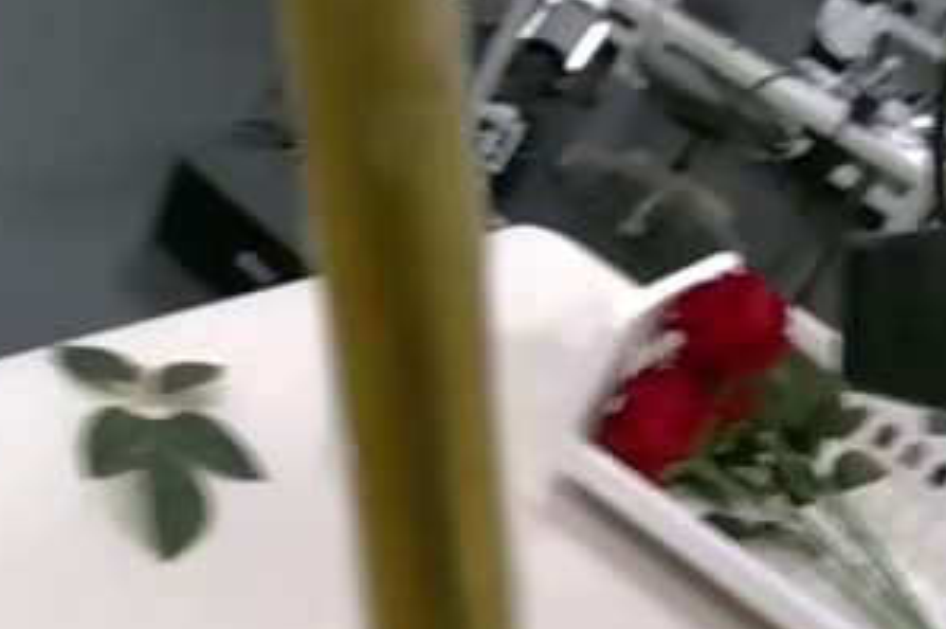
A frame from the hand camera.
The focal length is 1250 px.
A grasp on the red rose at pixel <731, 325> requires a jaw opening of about 7.3 centimetres.
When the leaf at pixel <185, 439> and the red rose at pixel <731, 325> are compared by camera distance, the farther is the red rose.
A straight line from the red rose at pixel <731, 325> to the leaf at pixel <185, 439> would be 36.9 centimetres long.
